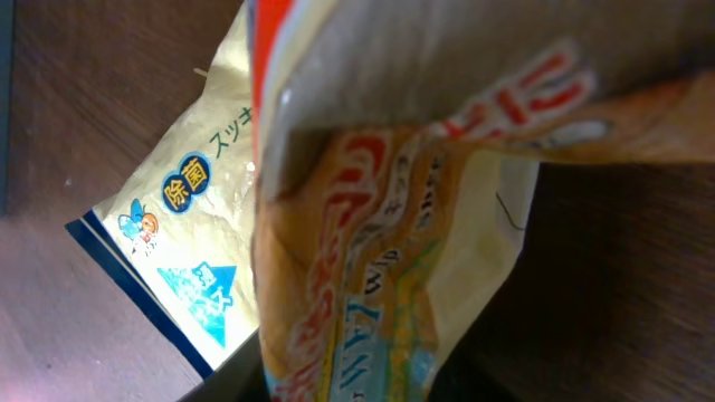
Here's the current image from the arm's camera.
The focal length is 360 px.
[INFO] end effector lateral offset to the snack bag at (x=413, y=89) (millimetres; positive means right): 9
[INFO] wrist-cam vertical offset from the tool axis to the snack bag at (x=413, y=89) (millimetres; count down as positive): -64
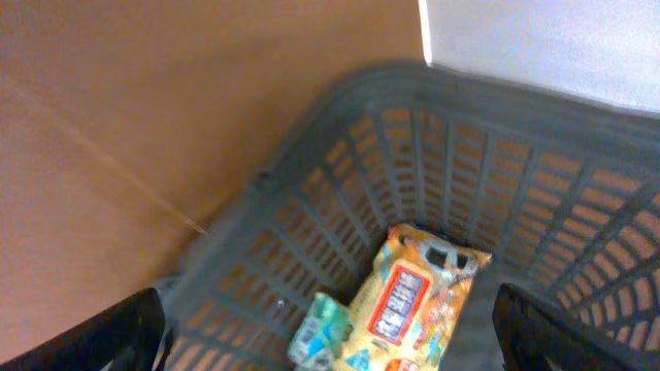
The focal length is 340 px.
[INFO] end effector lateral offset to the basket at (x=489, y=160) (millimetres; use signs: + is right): 135
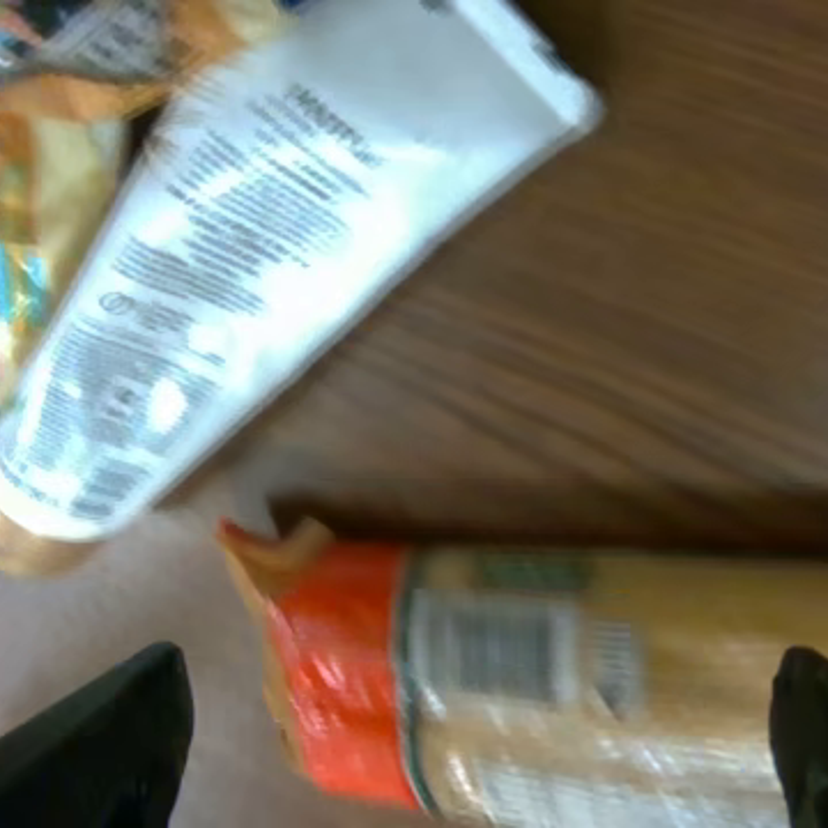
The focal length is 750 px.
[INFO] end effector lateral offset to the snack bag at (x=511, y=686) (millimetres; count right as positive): 8
